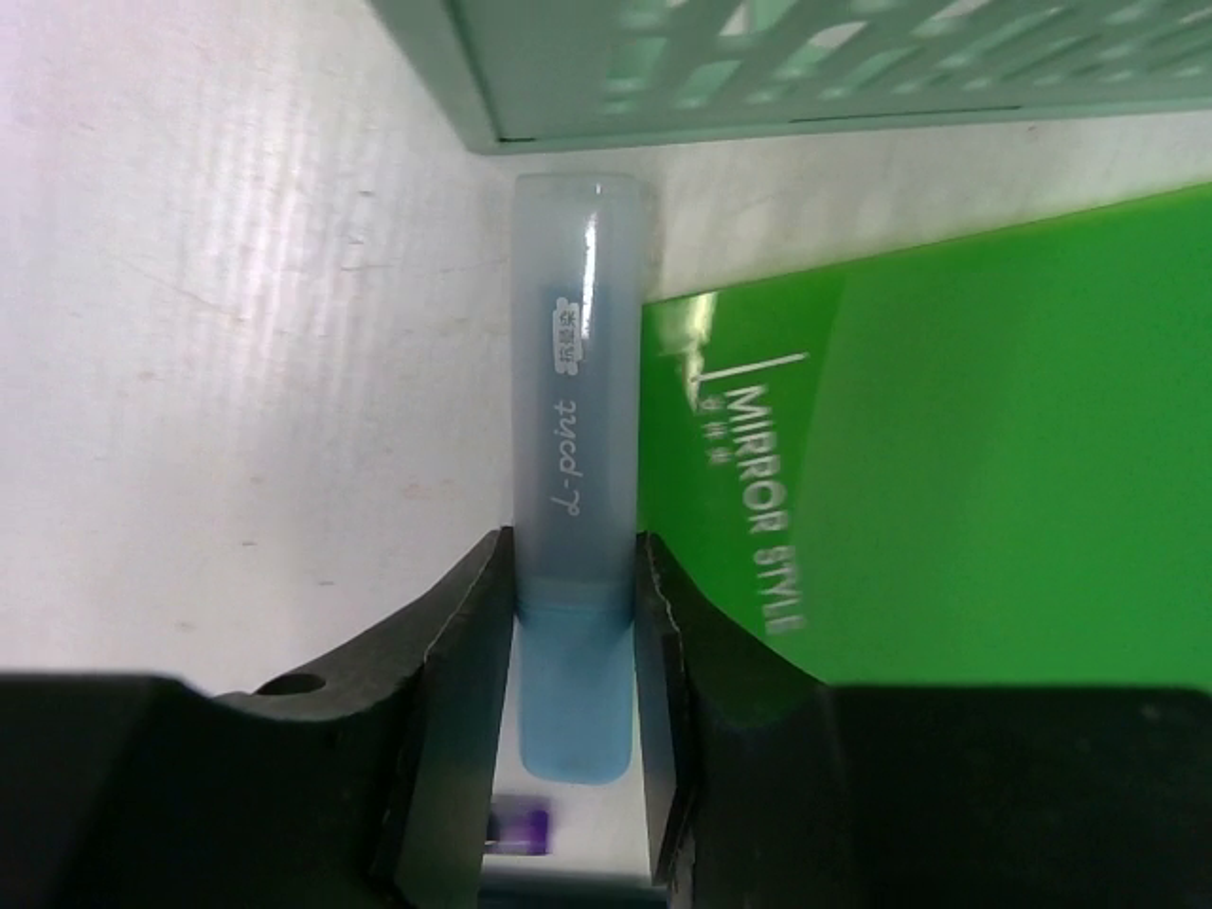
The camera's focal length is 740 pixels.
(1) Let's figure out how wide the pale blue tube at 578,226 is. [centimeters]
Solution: Something like 2.1 cm.
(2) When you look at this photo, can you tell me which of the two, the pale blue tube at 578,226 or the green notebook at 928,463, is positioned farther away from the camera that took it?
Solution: My answer is the green notebook.
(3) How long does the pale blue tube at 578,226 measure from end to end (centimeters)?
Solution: It's 11.3 cm long.
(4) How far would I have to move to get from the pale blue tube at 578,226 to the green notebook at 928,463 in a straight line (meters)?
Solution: The distance is about 0.086 m.
